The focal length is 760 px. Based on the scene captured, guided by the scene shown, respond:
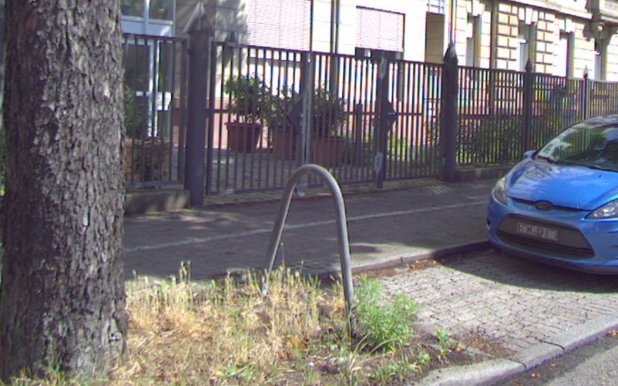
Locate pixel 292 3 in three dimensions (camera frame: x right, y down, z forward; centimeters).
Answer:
(-40, -441, 1817)

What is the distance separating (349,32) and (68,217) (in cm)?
1291

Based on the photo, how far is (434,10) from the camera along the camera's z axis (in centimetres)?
2276

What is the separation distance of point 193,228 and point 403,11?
49.0 feet

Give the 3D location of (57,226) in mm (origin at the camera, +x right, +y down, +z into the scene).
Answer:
(-2521, 325, 7651)

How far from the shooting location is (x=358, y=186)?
1181cm

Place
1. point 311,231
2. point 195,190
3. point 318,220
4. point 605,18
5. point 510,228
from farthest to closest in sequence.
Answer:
point 605,18, point 195,190, point 318,220, point 311,231, point 510,228

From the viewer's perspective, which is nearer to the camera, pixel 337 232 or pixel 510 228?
pixel 510 228

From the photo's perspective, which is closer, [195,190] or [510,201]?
[510,201]

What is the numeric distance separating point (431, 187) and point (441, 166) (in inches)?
45.2

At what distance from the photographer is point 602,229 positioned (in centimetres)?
676

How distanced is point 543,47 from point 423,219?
64.1 ft

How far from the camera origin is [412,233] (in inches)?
319

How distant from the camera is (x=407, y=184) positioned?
1222cm

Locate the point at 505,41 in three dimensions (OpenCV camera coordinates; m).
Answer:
(6.39, -4.74, 24.79)

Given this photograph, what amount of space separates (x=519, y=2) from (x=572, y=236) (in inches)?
793

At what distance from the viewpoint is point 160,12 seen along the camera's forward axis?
644 inches

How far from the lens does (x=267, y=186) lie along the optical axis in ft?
36.3

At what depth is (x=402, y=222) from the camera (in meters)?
8.74

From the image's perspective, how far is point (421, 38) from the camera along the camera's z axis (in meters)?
21.8

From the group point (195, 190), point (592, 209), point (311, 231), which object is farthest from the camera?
point (195, 190)

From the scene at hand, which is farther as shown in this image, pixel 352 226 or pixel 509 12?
pixel 509 12

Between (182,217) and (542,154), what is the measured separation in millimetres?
3908
